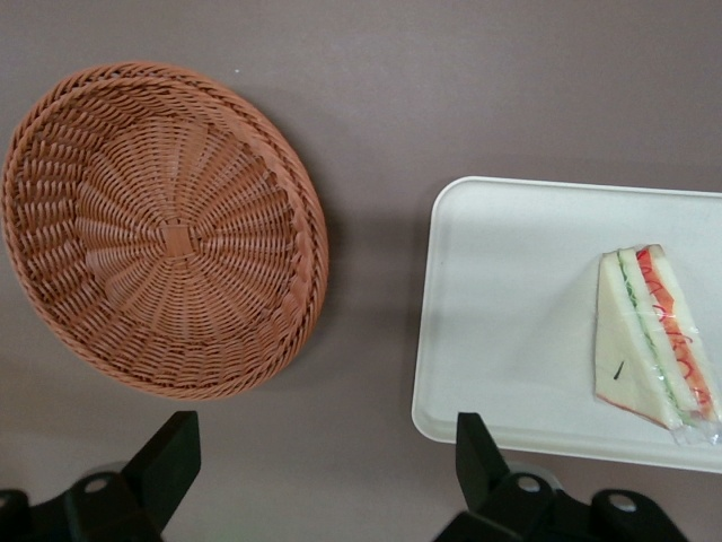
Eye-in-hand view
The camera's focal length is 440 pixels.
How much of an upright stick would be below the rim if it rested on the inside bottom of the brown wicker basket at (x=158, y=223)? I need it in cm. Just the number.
4.5
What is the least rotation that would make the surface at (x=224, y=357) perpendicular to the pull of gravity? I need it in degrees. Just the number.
58
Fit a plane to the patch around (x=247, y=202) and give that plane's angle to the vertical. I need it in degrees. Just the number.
87
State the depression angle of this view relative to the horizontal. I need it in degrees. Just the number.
72
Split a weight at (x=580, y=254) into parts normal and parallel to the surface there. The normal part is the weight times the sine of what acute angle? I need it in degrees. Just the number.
90
